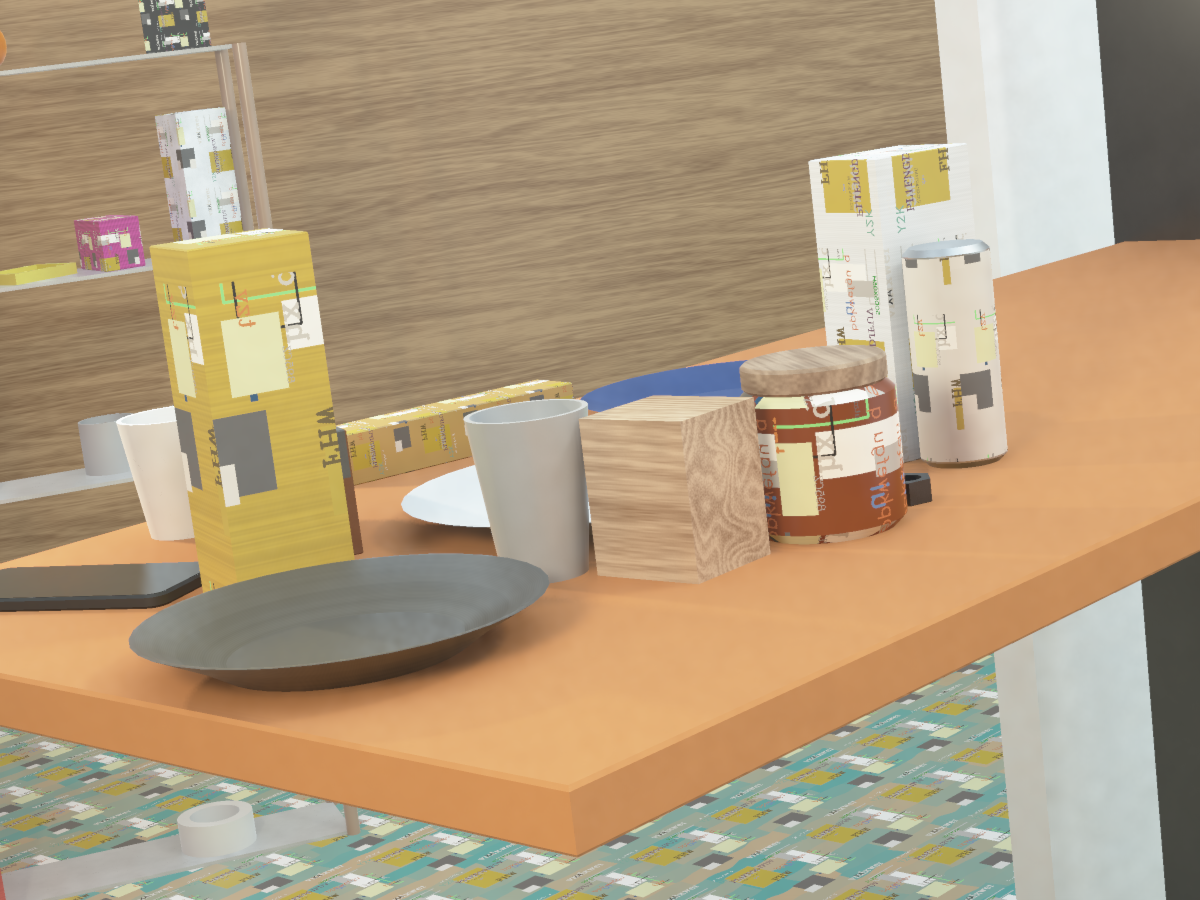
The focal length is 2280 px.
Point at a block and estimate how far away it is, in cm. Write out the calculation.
Location: (675, 488)
Endpoints: (588, 499), (762, 480)
Span in the image = √((762 − 588)² + (499 − 480)²) = 175 px
Actual span ≈ 9.3 cm
Depth = focal length × actual span / span in the image = 2280 × 9.3 / 175 = 121.2 cm
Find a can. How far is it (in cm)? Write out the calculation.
Location: (955, 353)
Endpoints: (944, 241), (964, 467)
Span in the image = √((964 − 944)² + (467 − 241)²) = 227 px
Actual span ≈ 13.7 cm
Depth = focal length × actual span / span in the image = 2280 × 13.7 / 227 = 137.6 cm
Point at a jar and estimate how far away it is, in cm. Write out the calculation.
Location: (827, 442)
Endpoints: (812, 347), (836, 541)
Span in the image = √((836 − 812)² + (541 − 347)²) = 195 px
Actual span ≈ 11.3 cm
Depth = focal length × actual span / span in the image = 2280 × 11.3 / 195 = 132.1 cm
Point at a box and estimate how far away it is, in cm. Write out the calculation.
Location: (252, 403)
Endpoints: (227, 234), (280, 571)
Span in the image = √((280 − 227)² + (571 − 234)²) = 341 px
Actual span ≈ 18.2 cm
Depth = focal length × actual span / span in the image = 2280 × 18.2 / 341 = 121.7 cm
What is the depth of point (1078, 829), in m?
2.661
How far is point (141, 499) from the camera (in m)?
1.459
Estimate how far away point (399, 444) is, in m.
1.582
